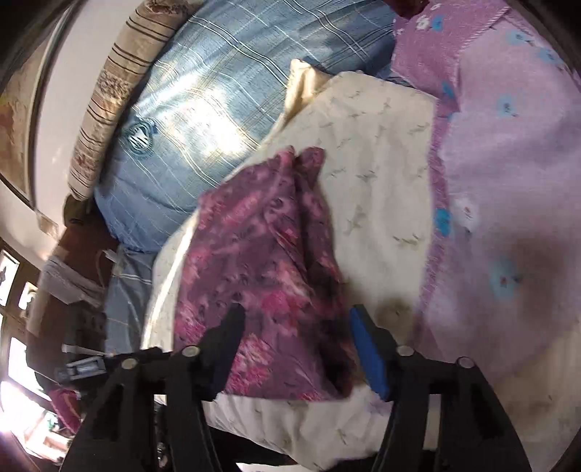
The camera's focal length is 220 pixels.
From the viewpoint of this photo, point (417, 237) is 13.8 centimeters away.
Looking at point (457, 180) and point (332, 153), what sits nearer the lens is point (457, 180).
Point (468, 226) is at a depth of 10.6 centimeters.
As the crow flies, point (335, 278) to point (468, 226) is 10.6 centimeters.
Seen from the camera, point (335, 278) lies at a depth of 17.2 centimeters.
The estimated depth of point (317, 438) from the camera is 12.7 centimeters.
